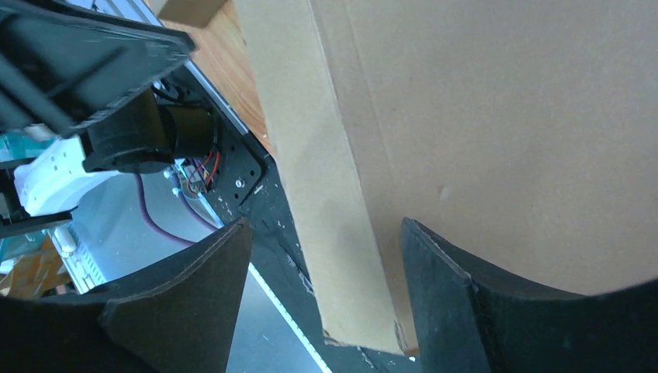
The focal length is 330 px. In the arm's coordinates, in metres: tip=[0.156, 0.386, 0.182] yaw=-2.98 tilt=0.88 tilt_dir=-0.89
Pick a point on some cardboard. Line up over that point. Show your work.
Cardboard: pixel (462, 112)
Where the gripper would land: (336, 215)
Error right in the picture ≈ 0.049 m
Error up in the picture ≈ 0.051 m
Picture right, in the arm's axes = (cos(yaw), sin(yaw)) = (cos(-2.98), sin(-2.98)) = (-0.987, -0.161)
Picture up, in the arm's axes = (-sin(yaw), cos(yaw)) = (0.161, -0.987)
Move = error right * picture right + error up * picture up = 0.049 * (-0.987, -0.161) + 0.051 * (0.161, -0.987) = (-0.040, -0.058) m
New position = tip + move = (0.156, 0.386) + (-0.040, -0.058) = (0.116, 0.328) m
Distance to move = sqrt((-0.040)^2 + (-0.058)^2) = 0.070 m
Lined up to begin with (within 0.02 m)? 0.070 >= 0.02, so no
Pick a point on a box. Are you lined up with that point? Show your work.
Box: pixel (188, 15)
Where the gripper would land: (336, 215)
Error right in the picture ≈ -0.258 m
Error up in the picture ≈ 0.175 m
Picture right, in the arm's axes = (cos(yaw), sin(yaw)) = (cos(-2.98), sin(-2.98)) = (-0.987, -0.161)
Picture up, in the arm's axes = (-sin(yaw), cos(yaw)) = (0.161, -0.987)
Move = error right * picture right + error up * picture up = -0.258 * (-0.987, -0.161) + 0.175 * (0.161, -0.987) = (0.283, -0.131) m
New position = tip + move = (0.156, 0.386) + (0.283, -0.131) = (0.439, 0.255) m
Distance to move = sqrt(0.283^2 + (-0.131)^2) = 0.312 m
Lined up (within 0.02 m)? 0.312 >= 0.02, so no
